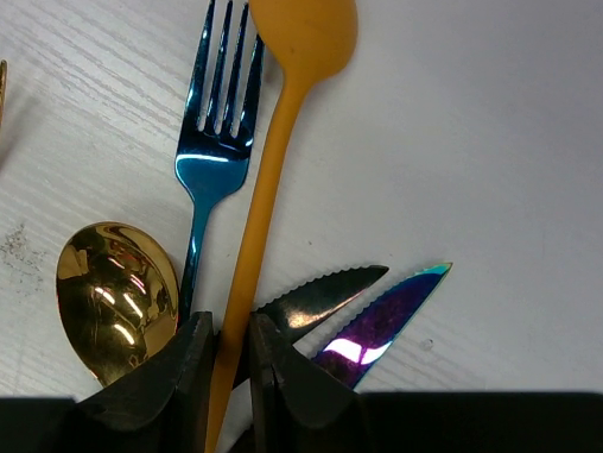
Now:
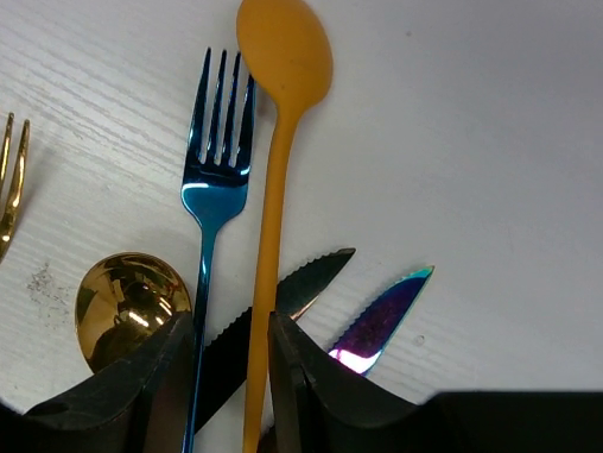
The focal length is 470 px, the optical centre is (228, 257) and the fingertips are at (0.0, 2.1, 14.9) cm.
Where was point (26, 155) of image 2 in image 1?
[3, 101]
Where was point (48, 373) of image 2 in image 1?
[16, 343]
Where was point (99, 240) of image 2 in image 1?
[80, 204]
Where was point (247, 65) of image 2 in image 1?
[255, 21]
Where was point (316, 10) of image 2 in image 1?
out of view
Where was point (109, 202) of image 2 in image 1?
[95, 162]
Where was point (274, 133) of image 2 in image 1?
[278, 104]
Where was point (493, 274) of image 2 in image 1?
[519, 277]
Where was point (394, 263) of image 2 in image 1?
[407, 256]
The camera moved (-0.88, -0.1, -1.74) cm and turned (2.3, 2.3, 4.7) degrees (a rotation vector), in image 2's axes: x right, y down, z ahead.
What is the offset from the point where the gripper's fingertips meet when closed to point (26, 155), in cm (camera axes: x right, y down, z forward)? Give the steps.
In image 1: (3, 101)
Lens distortion: small
Without the rotation = (3, 101) rotated by (-2.3, -2.3, -4.7) degrees = (-29, 138)
Disparity in x = -29 - 26 = -55 px
Pixels from centre = -29 - 228 = -257 px
Depth = (focal length * move right - pixels from centre * move ahead) / disparity = (470 * (-0.88) - (-257) * (-1.74)) / (-55) = (-413.6 - 447.18) / (-55) = -860.78 / (-55) = 15.7 cm
Right of the camera = (x - centre x) * depth / focal length = (26 - 228) * 15.7 / 470 = -6.7 cm
Down from the camera = (y - centre y) * depth / focal length = (155 - 257) * 15.7 / 470 = -3.4 cm
From the fingertips = (right, down, depth) - fingertips = (-6.7, -3.4, 15.7) - (0.0, 2.1, 14.9) = (-6.7, -5.5, 0.8) cm
Between the fingers? no
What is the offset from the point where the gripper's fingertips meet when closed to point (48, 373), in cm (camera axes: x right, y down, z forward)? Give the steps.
In image 1: (16, 343)
Lens distortion: small
Without the rotation = (16, 343) rotated by (-2.3, -2.3, -4.7) degrees = (0, 383)
Disparity in x = 0 - 48 = -48 px
Pixels from centre = 0 - 228 = -228 px
Depth = (focal length * move right - pixels from centre * move ahead) / disparity = (470 * (-0.88) - (-228) * (-1.74)) / (-48) = (-413.6 - 396.72) / (-48) = -810.32 / (-48) = 16.9 cm
Right of the camera = (x - centre x) * depth / focal length = (48 - 228) * 16.9 / 470 = -6.5 cm
Down from the camera = (y - centre y) * depth / focal length = (373 - 257) * 16.9 / 470 = 4.2 cm
From the fingertips = (right, down, depth) - fingertips = (-6.5, 4.2, 16.9) - (0.0, 2.1, 14.9) = (-6.5, 2.1, 2.0) cm
Between the fingers? no
